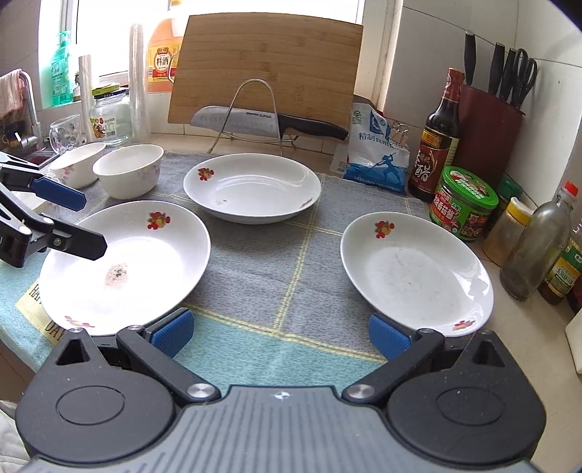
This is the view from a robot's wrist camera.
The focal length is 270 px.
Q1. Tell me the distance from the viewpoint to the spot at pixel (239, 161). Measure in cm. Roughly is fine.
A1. 41cm.

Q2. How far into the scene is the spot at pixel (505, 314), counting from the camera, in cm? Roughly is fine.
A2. 25cm.

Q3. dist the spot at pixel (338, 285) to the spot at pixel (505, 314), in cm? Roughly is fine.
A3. 23cm.

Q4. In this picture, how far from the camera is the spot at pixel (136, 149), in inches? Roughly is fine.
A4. 15in.

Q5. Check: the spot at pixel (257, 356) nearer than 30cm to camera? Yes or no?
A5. Yes.

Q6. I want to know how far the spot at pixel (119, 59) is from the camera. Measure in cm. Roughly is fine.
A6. 60cm.

